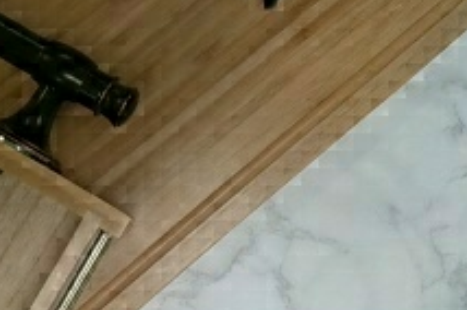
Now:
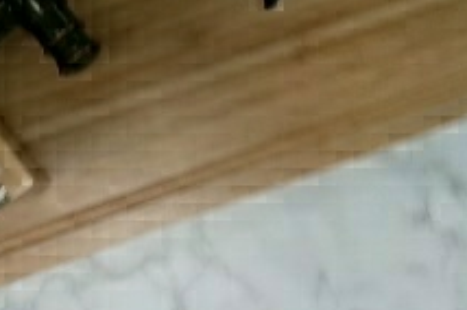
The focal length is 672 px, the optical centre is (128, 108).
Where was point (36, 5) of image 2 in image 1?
[73, 78]
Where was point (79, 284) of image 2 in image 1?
[190, 297]
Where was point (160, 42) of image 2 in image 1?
[178, 67]
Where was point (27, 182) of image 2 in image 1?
[125, 219]
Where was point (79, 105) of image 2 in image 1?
[132, 145]
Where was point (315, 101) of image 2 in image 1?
[327, 65]
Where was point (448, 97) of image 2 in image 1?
[437, 18]
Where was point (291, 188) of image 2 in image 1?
[336, 146]
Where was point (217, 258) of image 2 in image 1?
[297, 230]
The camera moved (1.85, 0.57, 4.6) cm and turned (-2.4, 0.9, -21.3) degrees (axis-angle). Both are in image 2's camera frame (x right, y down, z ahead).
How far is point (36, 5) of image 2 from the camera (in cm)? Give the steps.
Same point in image 1: (73, 78)
Lens distortion: small
Without the rotation = (73, 78) rotated by (2.4, -0.9, 21.3) degrees = (82, 30)
Disparity in x = 82 - 36 = 46 px
Pixels from centre = 82 - 128 = -46 px
Depth = (focal length * move right - pixels from centre * move ahead) / disparity = (672 * 1.85 - (-46) * 4.6) / 46 = (1243.2 - (-211.6)) / 46 = 1454.8 / 46 = 31.6 cm
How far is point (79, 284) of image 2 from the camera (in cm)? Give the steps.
Same point in image 1: (190, 297)
Lens distortion: small
Without the rotation = (190, 297) rotated by (2.4, -0.9, 21.3) degrees = (112, 275)
Disparity in x = 112 - 79 = 33 px
Pixels from centre = 112 - 128 = -16 px
Depth = (focal length * move right - pixels from centre * move ahead) / disparity = (672 * 1.85 - (-16) * 4.6) / 33 = (1243.2 - (-73.6)) / 33 = 1316.8 / 33 = 39.9 cm
